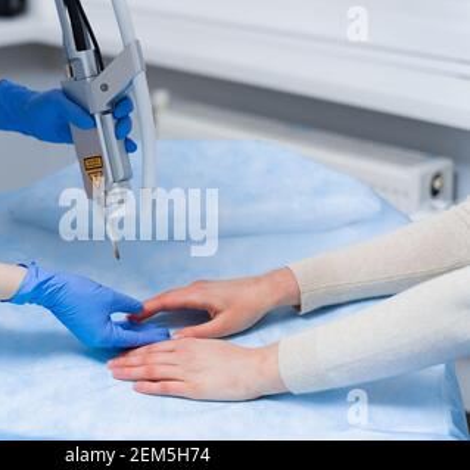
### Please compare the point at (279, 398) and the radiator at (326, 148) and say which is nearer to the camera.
point at (279, 398)

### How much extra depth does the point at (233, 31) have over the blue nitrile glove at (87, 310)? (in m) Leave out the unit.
0.98

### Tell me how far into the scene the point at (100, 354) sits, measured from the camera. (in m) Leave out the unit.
1.89

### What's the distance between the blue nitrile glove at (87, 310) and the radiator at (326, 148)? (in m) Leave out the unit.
0.97

